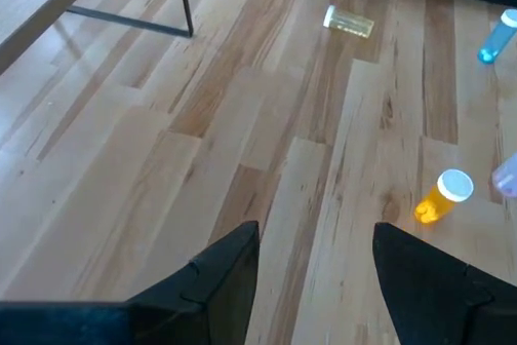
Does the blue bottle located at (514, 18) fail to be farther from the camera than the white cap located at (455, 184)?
No.
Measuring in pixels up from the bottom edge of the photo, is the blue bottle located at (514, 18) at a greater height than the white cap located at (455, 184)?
Yes.
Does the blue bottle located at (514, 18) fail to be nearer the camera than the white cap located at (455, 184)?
Yes.
